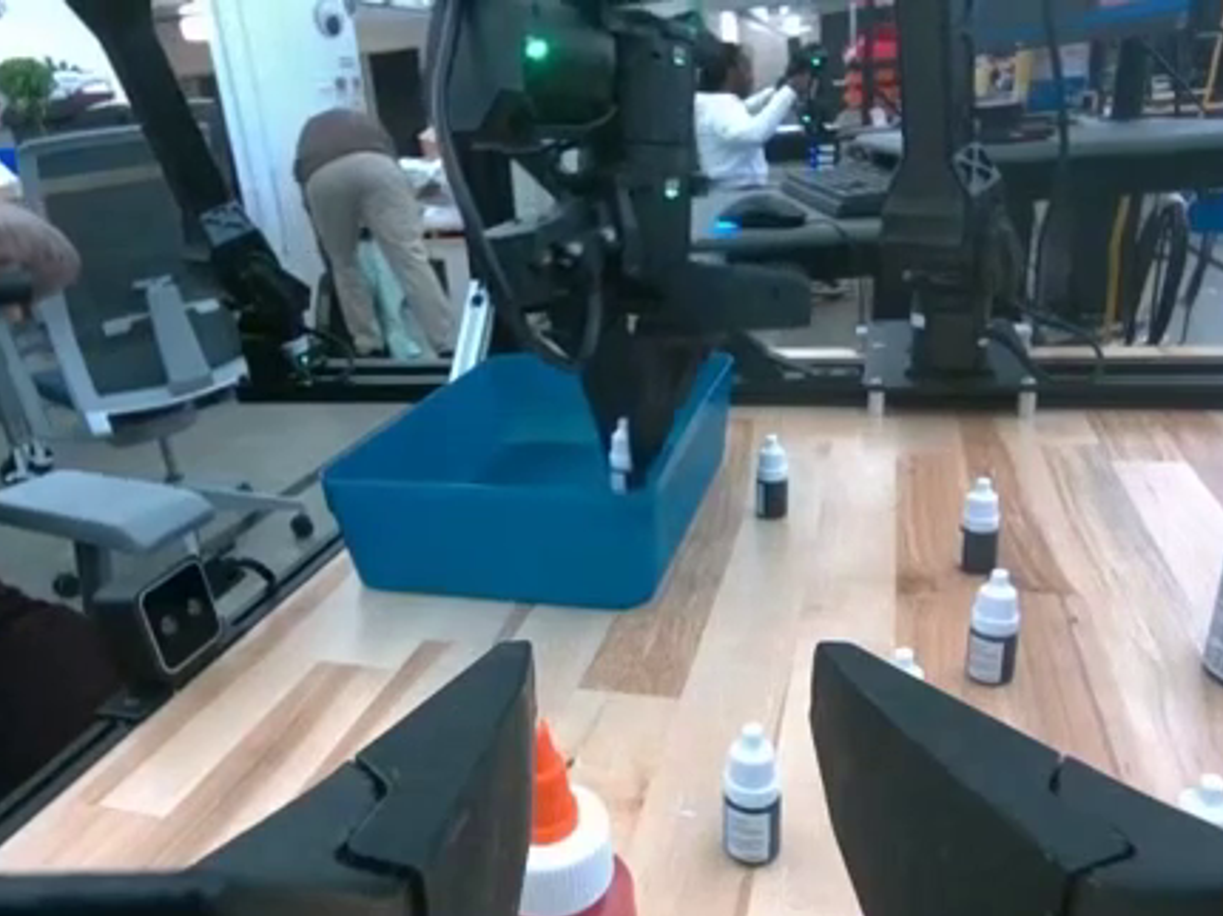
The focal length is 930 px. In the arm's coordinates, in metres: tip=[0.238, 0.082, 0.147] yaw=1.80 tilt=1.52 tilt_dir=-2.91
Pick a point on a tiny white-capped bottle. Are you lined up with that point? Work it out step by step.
Tiny white-capped bottle: pixel (749, 772)
Spot straight below the gripper: below the image
Error right in the image ~ 0.039 m
Error up in the image ~ 0.149 m
Image right, in the arm's axes = (cos(yaw), sin(yaw)) = (cos(1.80), sin(1.80)) = (-0.227, 0.974)
Image up, in the arm's axes = (-sin(yaw), cos(yaw)) = (-0.974, -0.227)
Move = error right * image right + error up * image up = 0.039 * (-0.227, 0.974) + 0.149 * (-0.974, -0.227) = (-0.154, 0.004) m
Goal = tip + move = (0.238, 0.082) + (-0.154, 0.004) = (0.084, 0.086) m
Distance to move = sqrt((-0.154)**2 + 0.004**2) = 0.154 m
Lined up (within 0.02 m)? 0.154 >= 0.02, so no
